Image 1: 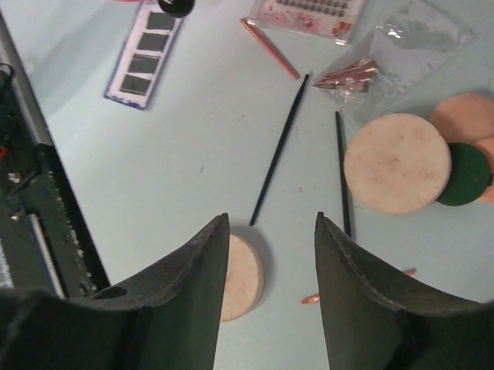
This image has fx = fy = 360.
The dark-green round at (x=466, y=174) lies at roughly 0.271 m from the camera.
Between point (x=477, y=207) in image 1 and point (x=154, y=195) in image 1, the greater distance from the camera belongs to point (x=154, y=195) in image 1.
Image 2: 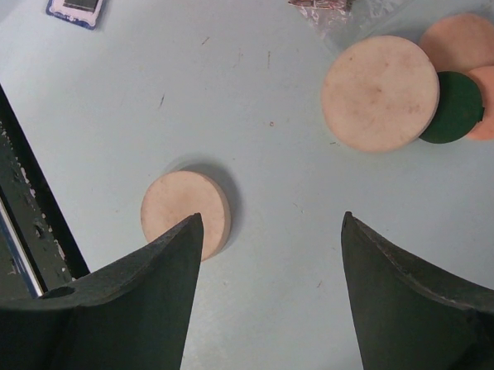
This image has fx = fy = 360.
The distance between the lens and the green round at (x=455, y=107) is 0.242 m.
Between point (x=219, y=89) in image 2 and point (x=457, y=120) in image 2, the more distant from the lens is point (x=219, y=89) in image 2.
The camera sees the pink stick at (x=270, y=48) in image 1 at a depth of 0.383 m.
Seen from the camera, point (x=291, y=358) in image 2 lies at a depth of 0.307 m.
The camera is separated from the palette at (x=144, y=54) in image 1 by 0.458 m.
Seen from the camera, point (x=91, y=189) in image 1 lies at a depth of 0.464 m.
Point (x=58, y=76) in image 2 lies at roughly 0.404 m from the camera.
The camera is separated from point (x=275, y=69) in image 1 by 0.379 m.
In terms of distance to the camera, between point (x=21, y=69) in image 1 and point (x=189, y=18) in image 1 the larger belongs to point (x=21, y=69) in image 1.
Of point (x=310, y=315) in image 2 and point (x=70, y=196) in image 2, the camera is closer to point (x=310, y=315) in image 2.
